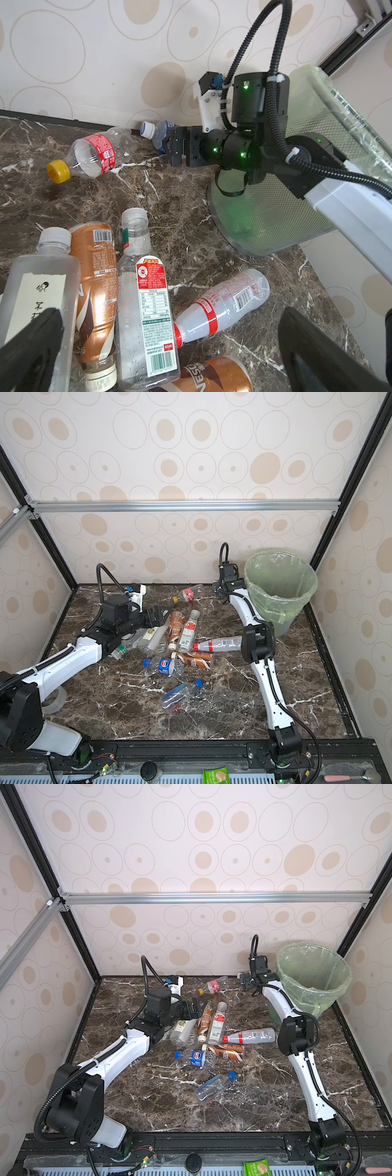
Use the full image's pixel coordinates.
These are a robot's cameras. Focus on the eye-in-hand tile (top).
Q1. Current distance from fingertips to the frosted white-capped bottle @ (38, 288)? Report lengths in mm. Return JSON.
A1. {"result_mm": 138}

